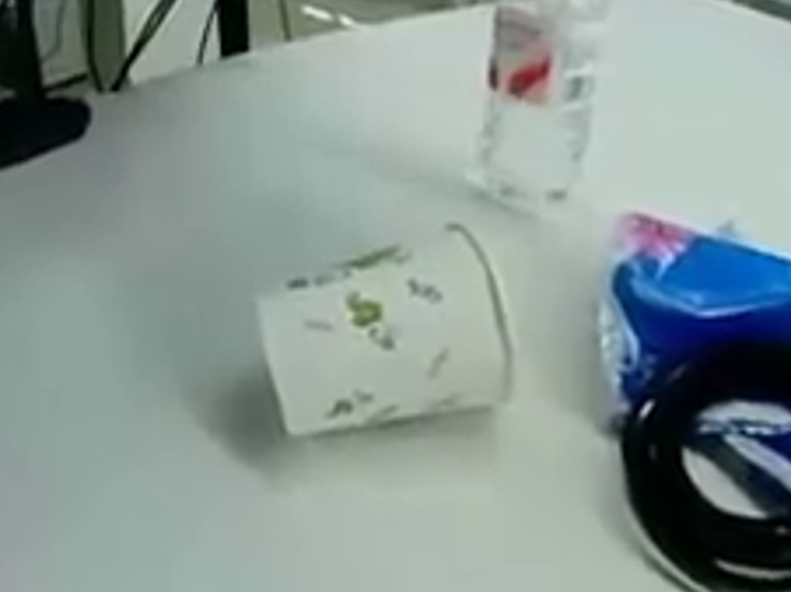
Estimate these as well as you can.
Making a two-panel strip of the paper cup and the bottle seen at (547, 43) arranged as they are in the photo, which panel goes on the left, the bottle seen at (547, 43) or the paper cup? The paper cup
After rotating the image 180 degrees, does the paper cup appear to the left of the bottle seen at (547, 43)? No
